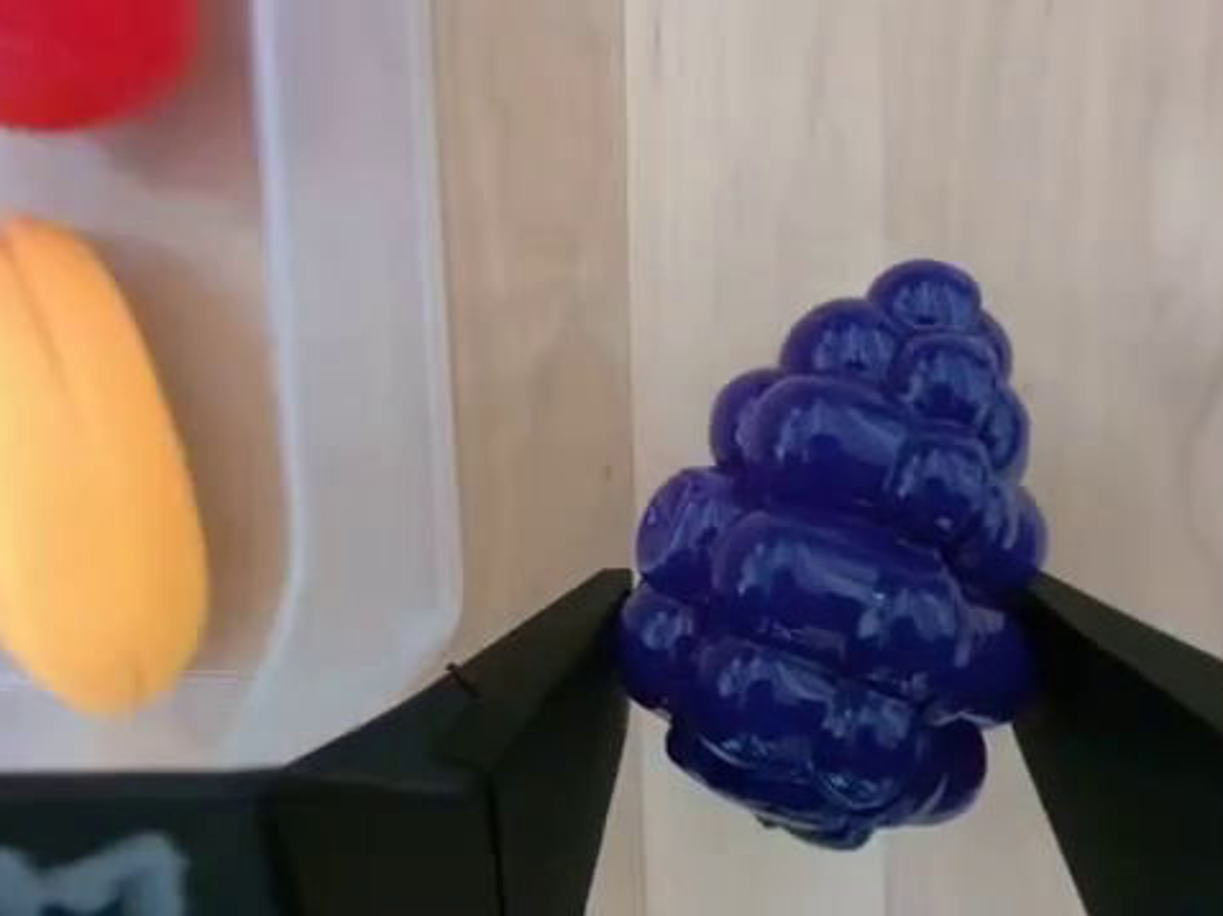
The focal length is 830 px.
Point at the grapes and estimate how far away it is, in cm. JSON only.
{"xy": [837, 587], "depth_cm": 8.7}
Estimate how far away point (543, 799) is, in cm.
6.9
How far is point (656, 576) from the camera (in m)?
0.097
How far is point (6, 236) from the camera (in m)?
0.137
